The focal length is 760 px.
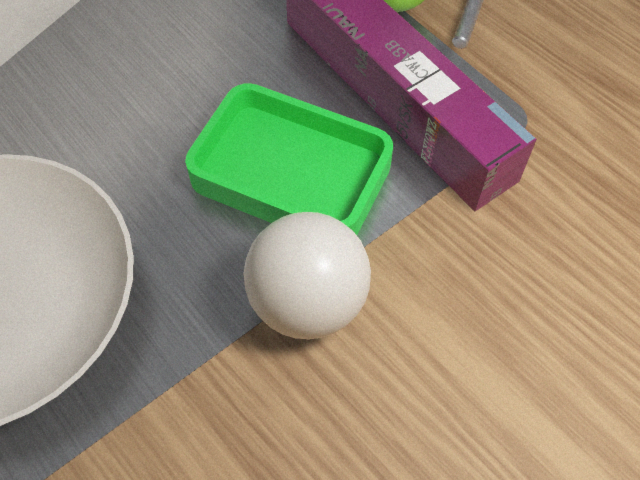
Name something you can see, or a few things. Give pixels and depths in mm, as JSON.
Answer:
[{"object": "tray", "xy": [288, 158], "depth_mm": 477}]

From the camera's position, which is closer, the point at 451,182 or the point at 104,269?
the point at 104,269

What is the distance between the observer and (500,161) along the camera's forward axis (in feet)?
1.398

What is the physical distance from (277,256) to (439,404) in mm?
118

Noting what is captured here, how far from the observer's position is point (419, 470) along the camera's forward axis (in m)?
0.385

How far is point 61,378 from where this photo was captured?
38.6 cm

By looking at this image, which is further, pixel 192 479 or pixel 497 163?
pixel 497 163

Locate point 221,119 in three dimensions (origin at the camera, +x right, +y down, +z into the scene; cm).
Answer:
(-6.1, -7.5, 47.4)

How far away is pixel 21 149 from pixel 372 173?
0.734ft

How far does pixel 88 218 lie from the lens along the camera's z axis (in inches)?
17.26

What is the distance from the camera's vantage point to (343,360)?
41.4 centimetres

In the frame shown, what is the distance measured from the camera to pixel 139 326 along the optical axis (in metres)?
0.423

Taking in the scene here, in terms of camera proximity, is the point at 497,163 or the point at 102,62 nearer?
the point at 497,163

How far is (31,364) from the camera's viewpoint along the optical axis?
1.336ft

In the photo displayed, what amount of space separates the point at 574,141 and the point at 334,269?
21.0 centimetres

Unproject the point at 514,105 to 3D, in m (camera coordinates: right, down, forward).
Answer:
(0.128, -0.089, 0.503)

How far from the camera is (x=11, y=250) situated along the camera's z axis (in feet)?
1.452

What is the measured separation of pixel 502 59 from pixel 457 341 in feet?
0.702
